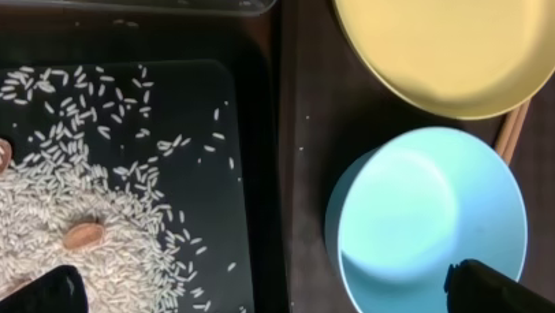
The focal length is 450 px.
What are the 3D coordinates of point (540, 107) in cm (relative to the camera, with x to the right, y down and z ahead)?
(19.1, -3.6, 32.5)

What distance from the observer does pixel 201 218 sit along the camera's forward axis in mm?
254

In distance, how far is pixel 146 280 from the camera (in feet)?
0.802

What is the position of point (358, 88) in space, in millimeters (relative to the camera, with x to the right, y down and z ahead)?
(51, -43, 281)

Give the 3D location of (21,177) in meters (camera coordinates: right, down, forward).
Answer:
(-0.132, 0.011, 0.224)

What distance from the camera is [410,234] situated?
293 mm

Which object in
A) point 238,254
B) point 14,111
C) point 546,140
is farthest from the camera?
point 546,140

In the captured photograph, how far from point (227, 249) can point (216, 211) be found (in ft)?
0.076

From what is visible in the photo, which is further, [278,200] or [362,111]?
[362,111]

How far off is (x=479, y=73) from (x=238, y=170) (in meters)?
0.180

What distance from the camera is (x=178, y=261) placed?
250mm

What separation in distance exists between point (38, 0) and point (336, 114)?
7.01 inches

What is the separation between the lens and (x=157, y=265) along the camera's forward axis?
0.247 meters

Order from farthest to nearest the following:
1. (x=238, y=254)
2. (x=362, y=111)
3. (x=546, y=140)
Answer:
(x=546, y=140)
(x=362, y=111)
(x=238, y=254)

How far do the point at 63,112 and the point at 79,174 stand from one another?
0.034m

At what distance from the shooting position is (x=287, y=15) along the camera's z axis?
26.3 centimetres

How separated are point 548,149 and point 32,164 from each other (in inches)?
13.41

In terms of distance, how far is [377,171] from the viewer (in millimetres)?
281

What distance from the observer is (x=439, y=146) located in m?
0.269

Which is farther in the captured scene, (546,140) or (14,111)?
(546,140)

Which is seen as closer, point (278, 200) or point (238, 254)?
point (278, 200)

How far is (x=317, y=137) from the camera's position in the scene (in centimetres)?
27.4

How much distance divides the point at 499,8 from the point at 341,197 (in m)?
0.184
